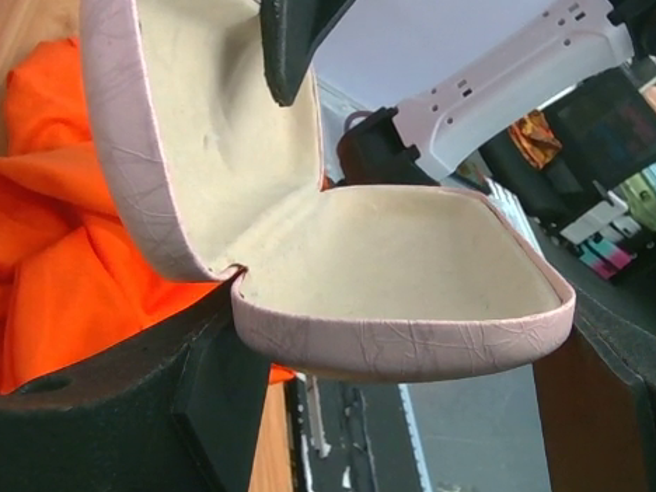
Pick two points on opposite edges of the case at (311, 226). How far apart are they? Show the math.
Real size ≈ 8.0 cm
Edge pixels: (81, 24), (479, 373)
Size in the image = √((479 − 81)² + (373 − 24)²) = 529 px
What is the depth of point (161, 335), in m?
0.09
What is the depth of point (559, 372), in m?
0.11
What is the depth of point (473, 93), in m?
0.49
